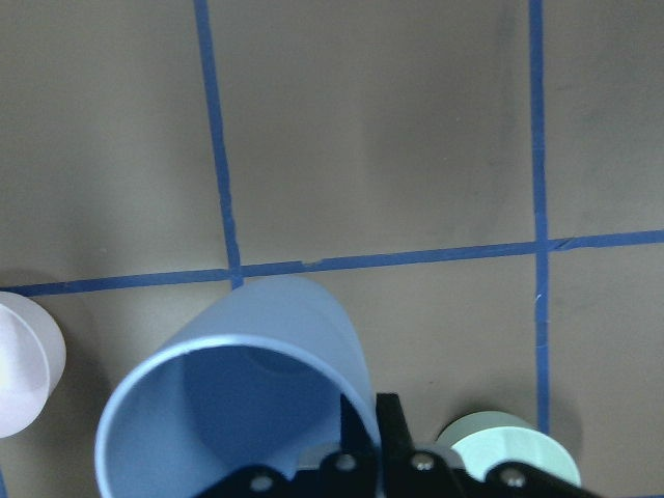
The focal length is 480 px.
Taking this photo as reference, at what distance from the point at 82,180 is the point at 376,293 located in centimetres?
24.7

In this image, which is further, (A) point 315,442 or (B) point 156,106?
(B) point 156,106

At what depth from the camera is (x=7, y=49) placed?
0.358 meters

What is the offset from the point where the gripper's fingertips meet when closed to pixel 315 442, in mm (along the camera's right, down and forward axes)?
(-19, 20, 32)

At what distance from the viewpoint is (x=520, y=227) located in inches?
14.92

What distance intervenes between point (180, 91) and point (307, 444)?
280 mm

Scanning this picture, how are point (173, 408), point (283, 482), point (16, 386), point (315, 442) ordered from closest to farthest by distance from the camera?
point (283, 482) < point (173, 408) < point (315, 442) < point (16, 386)

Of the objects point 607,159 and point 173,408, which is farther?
point 607,159

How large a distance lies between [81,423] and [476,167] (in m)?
0.393

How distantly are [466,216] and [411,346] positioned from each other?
11.5 cm

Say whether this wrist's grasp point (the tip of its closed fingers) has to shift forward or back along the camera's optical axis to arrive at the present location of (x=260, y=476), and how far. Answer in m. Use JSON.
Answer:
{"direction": "back", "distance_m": 0.055}

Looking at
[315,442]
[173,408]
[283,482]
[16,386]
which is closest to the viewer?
[283,482]

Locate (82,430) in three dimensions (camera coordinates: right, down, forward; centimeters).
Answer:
(-21.8, 15.7, 41.6)

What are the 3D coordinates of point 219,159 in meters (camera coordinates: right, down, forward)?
(-0.088, -0.069, 0.372)

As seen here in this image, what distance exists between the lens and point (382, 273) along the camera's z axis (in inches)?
15.25

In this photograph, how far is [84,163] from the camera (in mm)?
373

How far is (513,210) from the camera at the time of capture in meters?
0.376

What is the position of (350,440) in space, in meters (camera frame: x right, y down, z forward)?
(0.004, 0.050, 0.127)

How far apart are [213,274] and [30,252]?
14.8 cm

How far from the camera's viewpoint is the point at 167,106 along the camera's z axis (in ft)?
1.196

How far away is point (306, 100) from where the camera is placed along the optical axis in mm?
362

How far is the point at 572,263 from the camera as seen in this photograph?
0.384m

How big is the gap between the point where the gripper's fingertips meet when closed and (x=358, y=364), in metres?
0.019

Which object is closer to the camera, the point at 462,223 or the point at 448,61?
the point at 448,61

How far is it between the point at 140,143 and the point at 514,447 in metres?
0.395

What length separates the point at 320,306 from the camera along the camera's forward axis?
9.48 inches

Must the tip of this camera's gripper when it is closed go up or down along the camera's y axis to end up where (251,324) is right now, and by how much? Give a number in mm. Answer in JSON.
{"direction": "up", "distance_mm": 36}
